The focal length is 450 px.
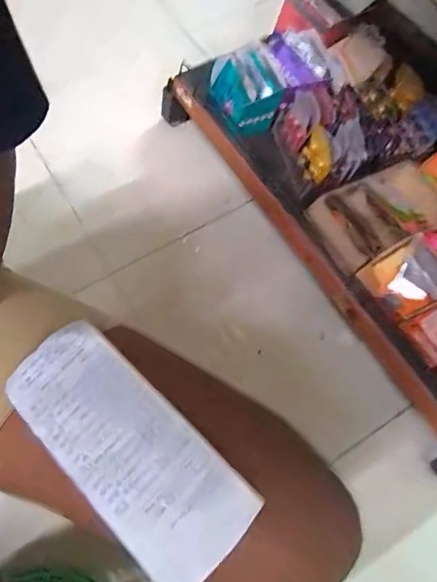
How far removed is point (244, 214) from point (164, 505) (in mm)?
773

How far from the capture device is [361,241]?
795 millimetres

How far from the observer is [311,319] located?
0.943m

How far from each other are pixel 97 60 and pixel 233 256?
0.735 m

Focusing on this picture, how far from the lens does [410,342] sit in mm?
781

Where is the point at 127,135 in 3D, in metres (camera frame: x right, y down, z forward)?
(-0.227, -0.380, 1.048)

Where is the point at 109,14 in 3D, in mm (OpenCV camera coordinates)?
(-336, -840, 1286)

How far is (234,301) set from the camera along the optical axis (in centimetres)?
95.0

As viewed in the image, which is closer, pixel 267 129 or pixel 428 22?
pixel 428 22

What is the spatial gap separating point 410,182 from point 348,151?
0.150m

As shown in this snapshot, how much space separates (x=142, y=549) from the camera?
0.258 meters

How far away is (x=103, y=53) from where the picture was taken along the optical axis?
1214mm

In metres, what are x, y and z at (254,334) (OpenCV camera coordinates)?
(0.059, 0.081, 0.934)

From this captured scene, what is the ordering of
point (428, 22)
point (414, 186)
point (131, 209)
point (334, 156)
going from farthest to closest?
point (131, 209) > point (414, 186) > point (334, 156) > point (428, 22)

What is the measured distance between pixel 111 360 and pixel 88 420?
0.040m

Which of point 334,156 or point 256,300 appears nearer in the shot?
point 334,156

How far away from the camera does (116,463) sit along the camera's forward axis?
274 millimetres

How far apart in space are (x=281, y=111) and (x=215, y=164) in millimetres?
198

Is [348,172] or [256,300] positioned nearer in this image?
[348,172]

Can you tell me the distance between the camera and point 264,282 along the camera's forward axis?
3.148 ft

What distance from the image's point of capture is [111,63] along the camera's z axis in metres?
1.203

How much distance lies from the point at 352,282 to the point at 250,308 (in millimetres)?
214

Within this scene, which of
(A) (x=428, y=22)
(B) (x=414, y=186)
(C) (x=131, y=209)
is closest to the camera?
(A) (x=428, y=22)
